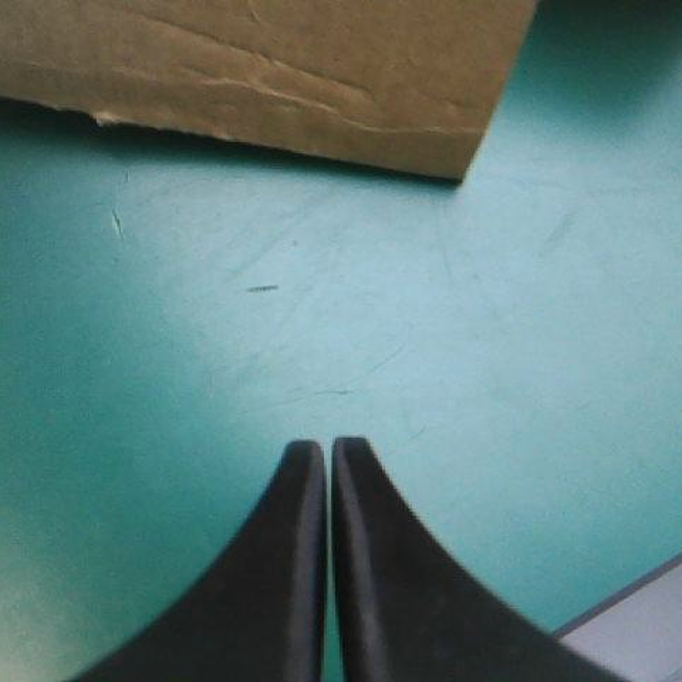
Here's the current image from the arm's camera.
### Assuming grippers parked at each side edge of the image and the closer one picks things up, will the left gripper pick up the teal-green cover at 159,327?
Yes

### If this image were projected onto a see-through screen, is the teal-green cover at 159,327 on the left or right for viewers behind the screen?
Right

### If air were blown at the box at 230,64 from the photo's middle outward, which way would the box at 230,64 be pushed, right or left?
Left

